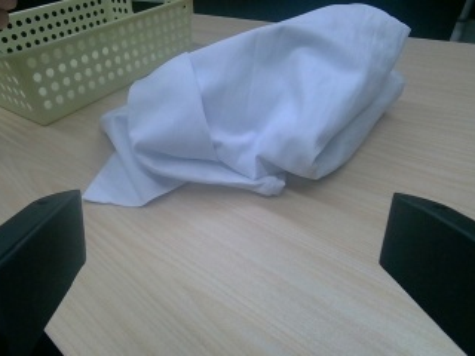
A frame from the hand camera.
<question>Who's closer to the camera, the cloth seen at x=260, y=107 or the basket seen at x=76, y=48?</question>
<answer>The cloth, I think.</answer>
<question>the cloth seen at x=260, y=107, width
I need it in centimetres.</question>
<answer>About 12.4 cm across.</answer>
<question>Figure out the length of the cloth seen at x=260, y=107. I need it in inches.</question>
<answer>It's 9.9 in long.</answer>
